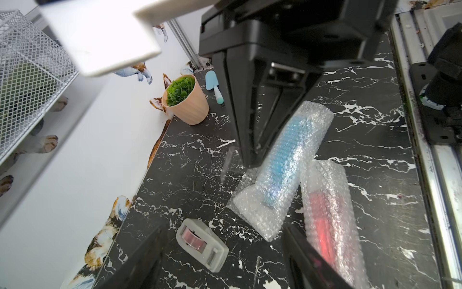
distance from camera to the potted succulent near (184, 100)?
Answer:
Looks like 49 cm.
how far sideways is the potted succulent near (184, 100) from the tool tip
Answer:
About 12 cm to the left.
